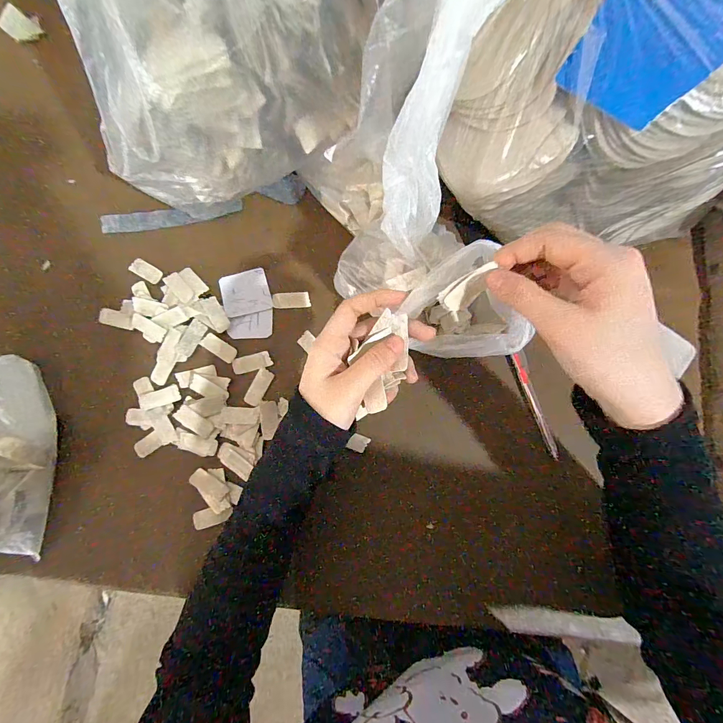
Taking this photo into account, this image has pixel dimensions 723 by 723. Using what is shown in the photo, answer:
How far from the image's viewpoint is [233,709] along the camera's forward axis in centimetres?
27.0

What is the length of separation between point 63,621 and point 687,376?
4.850ft

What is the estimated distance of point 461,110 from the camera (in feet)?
1.001

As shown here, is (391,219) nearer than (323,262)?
Yes

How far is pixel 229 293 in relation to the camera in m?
0.393

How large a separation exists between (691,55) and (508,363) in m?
0.248

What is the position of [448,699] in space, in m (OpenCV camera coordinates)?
(0.067, 0.267, 0.275)

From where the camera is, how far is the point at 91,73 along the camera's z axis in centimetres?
27.7

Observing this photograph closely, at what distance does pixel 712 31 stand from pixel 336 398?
0.331 m

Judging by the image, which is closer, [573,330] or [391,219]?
[573,330]

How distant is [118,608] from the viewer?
967 mm

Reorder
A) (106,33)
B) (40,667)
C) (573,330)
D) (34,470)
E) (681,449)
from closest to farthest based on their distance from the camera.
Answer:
(573,330)
(106,33)
(34,470)
(681,449)
(40,667)

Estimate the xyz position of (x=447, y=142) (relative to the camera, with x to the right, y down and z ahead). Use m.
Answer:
(0.073, -0.191, 0.326)

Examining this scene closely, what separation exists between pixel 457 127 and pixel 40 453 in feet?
1.646

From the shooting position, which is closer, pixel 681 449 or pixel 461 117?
pixel 461 117

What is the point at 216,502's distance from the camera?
1.144ft

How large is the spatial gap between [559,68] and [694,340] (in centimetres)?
32.1

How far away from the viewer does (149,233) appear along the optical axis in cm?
40.3

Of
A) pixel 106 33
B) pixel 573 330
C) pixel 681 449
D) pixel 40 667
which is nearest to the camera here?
pixel 573 330

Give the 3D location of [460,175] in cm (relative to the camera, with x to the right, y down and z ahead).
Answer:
(8.5, -16.3, 32.8)

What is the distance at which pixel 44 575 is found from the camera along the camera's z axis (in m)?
0.340

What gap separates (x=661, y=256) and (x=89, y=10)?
1.939ft
